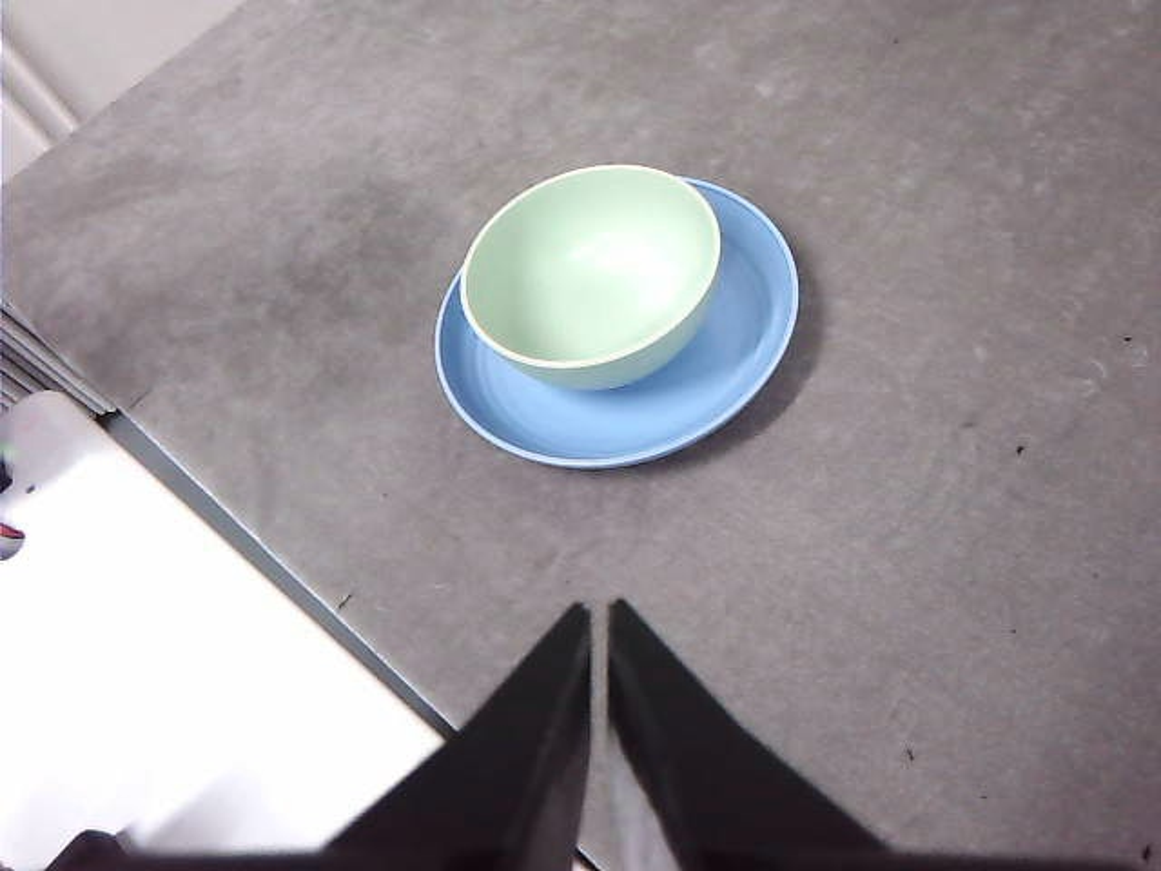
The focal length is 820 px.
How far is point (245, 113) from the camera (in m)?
0.658
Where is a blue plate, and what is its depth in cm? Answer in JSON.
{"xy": [639, 421], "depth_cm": 41.8}
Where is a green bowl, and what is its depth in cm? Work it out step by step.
Position in the image: (586, 285)
Opposite edges: (463, 276), (713, 276)
Span in pixels = 713 - 463 = 250 px
Real span: about 13.0 cm
Distance = focal length * real span / span in pixels = 820 * 13.0 / 250 = 42.6 cm
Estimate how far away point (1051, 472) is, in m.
0.365
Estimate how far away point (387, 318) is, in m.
0.506
